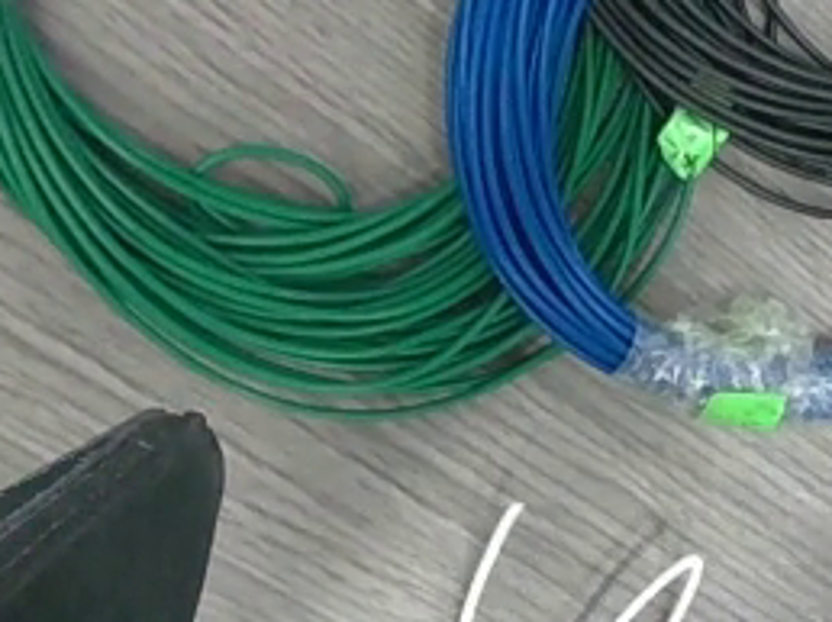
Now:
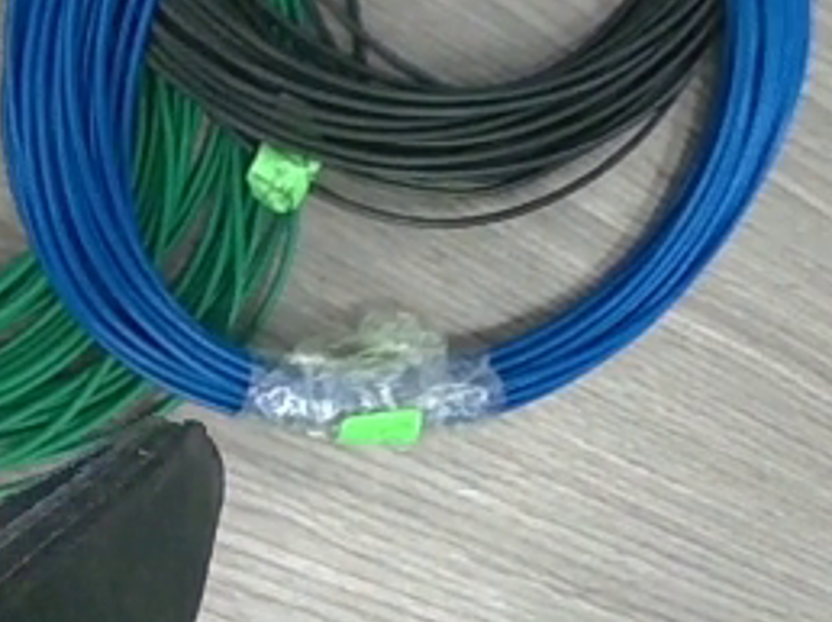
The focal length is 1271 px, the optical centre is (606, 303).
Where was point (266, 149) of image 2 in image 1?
[679, 112]
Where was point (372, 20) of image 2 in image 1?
[787, 5]
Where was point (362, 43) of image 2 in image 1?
[776, 24]
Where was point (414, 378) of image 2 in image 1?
[782, 365]
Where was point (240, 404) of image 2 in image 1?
[617, 363]
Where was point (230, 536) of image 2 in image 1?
[568, 502]
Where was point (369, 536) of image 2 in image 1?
[702, 524]
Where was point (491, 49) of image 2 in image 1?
out of view
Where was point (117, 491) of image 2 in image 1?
on the gripper
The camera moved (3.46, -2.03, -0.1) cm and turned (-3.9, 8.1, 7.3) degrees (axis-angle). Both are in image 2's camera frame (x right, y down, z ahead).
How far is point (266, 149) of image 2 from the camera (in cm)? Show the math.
Same point in image 1: (679, 112)
Lens distortion: small
Corrected for the turn = (679, 112) rotated by (3.9, -8.1, -7.3) degrees = (468, 25)
Parallax in x = 468 - 266 = 202 px
Pixels from centre = 468 - 606 = -138 px
Depth = (focal length * move right - pixels from centre * move ahead) / parallax = (1271 * 3.46 - (-138) * (-0.1)) / 202 = (4397.66 - 13.8) / 202 = 4383.86 / 202 = 21.7 cm
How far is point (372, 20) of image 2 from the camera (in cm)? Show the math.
Same point in image 1: (787, 5)
Lens distortion: small
Corrected for the turn = (787, 5) rotated by (3.9, -8.1, -7.3) degrees = (563, -95)
Parallax in x = 563 - 372 = 191 px
Pixels from centre = 563 - 606 = -43 px
Depth = (focal length * move right - pixels from centre * move ahead) / parallax = (1271 * 3.46 - (-43) * (-0.1)) / 191 = (4397.66 - 4.3) / 191 = 4393.36 / 191 = 23.0 cm
